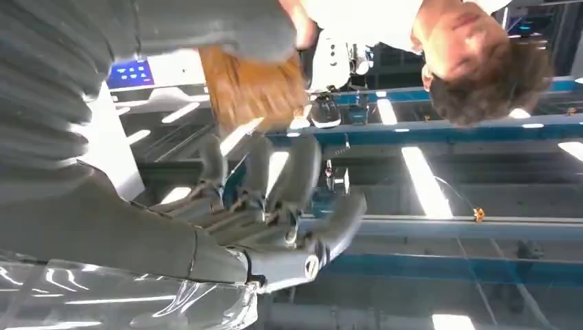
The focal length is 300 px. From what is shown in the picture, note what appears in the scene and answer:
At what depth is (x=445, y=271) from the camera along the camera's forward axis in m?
2.03

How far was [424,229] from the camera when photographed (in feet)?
7.48

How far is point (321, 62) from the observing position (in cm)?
179.7

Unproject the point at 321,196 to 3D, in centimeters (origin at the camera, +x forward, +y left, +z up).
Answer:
(225.4, -22.3, -22.2)

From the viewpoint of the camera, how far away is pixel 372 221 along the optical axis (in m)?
2.35

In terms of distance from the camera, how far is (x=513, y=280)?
1968 millimetres

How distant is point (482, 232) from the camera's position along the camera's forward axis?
7.194 feet

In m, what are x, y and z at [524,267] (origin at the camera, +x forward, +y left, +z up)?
(1.951, -1.543, -0.664)

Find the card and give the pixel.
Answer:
(253,90)

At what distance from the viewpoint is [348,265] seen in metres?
2.14

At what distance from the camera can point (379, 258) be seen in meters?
2.10
